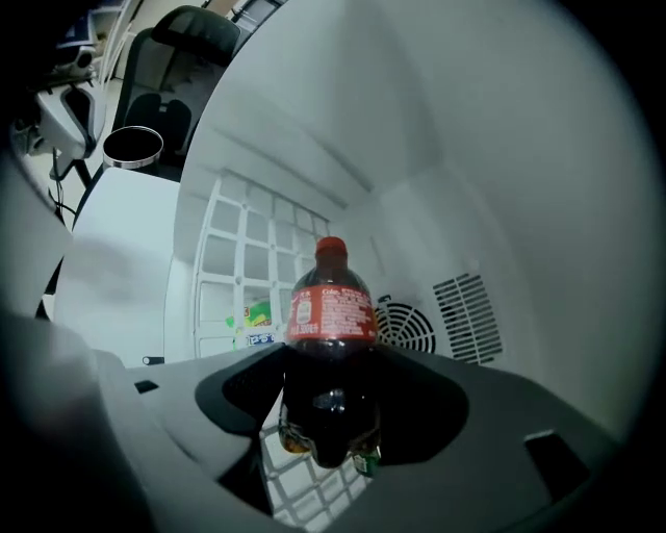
What is the depth value of pixel (359, 332) in cm? Tell me briefly.
Answer: Somewhere near 8.6 cm.
From where this photo was taken, how far away is pixel (413, 137) in cm? Answer in a sentence.
Answer: That's 11.6 cm.
Could you estimate how far pixel (266, 155) is from the camera in cm? Answer in a sentence.
Answer: The depth is 12.0 cm.
Along the viewing direction, how far away is pixel (446, 316) in cm? Answer in a sentence.
Answer: The depth is 12.9 cm.
Who's farther from the camera here, pixel (463, 220) or pixel (279, 191)? Answer in a sentence.
Answer: Pixel (279, 191) is deeper.
Is distance camera to pixel (245, 355) smaller than 4 cm? (Y/N)
Answer: N
